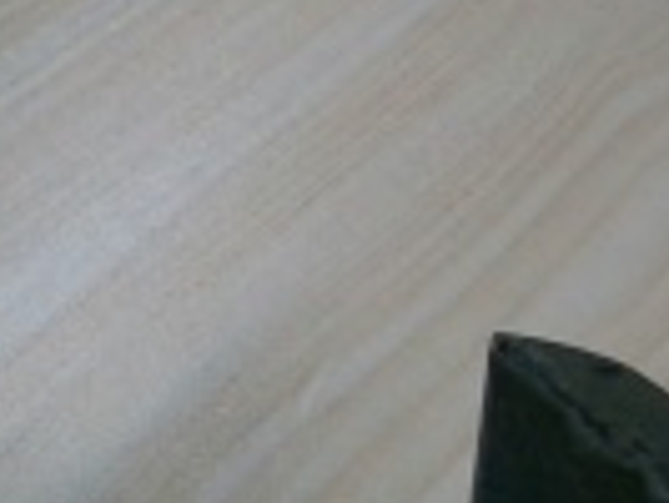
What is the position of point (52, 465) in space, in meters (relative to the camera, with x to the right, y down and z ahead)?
(-0.034, 0.026, 0.127)

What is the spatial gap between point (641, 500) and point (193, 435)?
6.8cm

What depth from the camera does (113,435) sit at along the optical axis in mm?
132

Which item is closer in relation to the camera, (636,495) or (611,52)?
(636,495)

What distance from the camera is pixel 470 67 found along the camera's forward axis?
0.186 meters

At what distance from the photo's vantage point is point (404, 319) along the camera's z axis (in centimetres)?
15.6

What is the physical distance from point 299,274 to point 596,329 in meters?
0.044

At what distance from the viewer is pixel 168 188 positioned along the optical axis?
6.06 inches

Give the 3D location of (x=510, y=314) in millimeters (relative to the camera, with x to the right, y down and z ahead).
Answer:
(24, 9, 163)

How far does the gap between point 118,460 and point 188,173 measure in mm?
45

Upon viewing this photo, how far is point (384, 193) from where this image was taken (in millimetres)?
167

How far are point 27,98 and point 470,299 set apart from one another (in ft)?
0.226

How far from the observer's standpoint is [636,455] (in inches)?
3.22

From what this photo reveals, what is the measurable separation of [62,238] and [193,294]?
0.063 feet

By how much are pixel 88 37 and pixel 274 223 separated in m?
0.040

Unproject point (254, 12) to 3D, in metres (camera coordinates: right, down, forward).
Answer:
(-0.013, -0.037, 0.176)

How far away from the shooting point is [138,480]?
0.428ft

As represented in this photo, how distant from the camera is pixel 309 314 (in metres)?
0.151

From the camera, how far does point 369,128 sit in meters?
0.172
